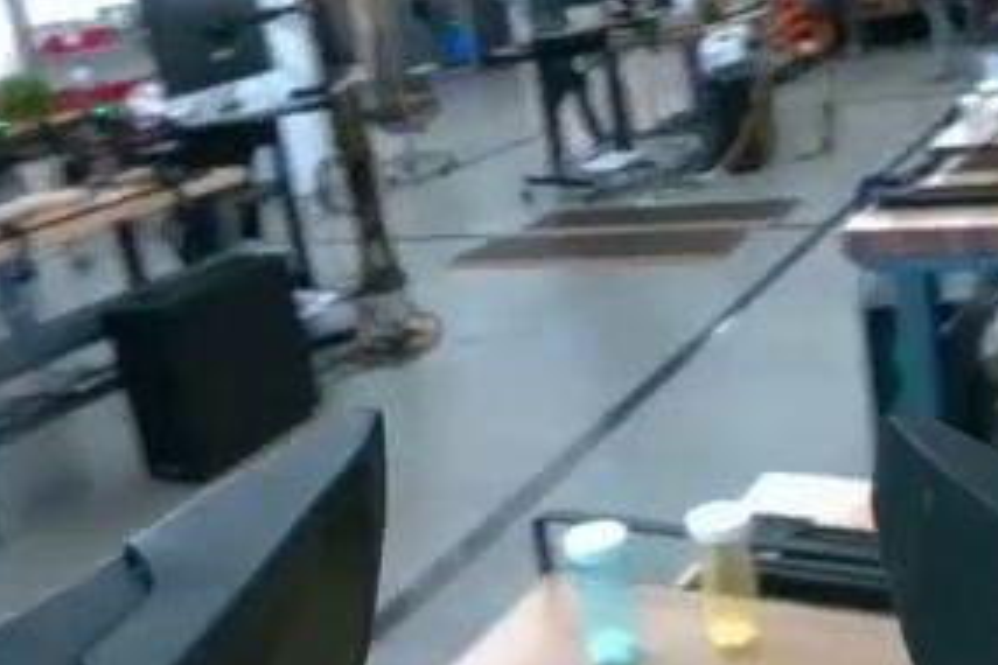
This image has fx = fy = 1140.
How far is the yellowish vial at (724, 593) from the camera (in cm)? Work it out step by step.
True span ≈ 6.8 cm
Edges: (717, 501), (730, 651)
Span in the image = sqrt((730 - 717)^2 + (651 - 501)^2) = 151 px
Distance from the camera = focal length * true span / span in the image = 1140 * 6.8 / 151 = 51.3 cm
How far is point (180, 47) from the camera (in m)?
3.861
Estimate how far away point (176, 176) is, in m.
3.882
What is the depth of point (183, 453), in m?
3.452
